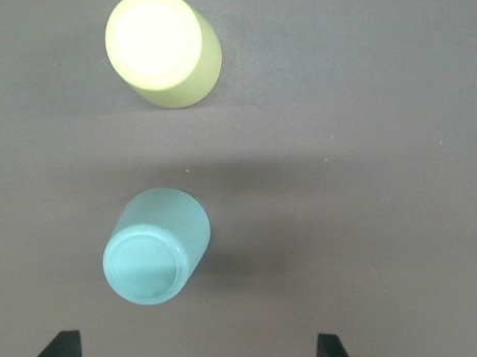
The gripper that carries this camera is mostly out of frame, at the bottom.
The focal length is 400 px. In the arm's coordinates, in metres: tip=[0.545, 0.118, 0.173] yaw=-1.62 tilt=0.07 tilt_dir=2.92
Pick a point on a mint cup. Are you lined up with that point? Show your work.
Mint cup: at (156, 248)
Where the gripper would land: (217, 230)
Gap right in the image ≈ -0.036 m
Gap up in the image ≈ 0.010 m (as if seen from straight overhead; perspective puts the point's pixel below the landing spot)
Image right, in the arm's axes = (cos(yaw), sin(yaw)) = (cos(-1.62), sin(-1.62)) = (-0.049, -0.999)
Image up, in the arm's axes = (-sin(yaw), cos(yaw)) = (0.999, -0.049)
Move = gap right × image right + gap up × image up = -0.036 × (-0.049, -0.999) + 0.010 × (0.999, -0.049) = (0.012, 0.035) m
Goal = tip + move = (0.545, 0.118) + (0.012, 0.035) = (0.557, 0.153) m
Length of the move = √(0.012² + 0.035²) = 0.037 m
Lined up (within 0.02 m)? 0.037 ≥ 0.02, so no
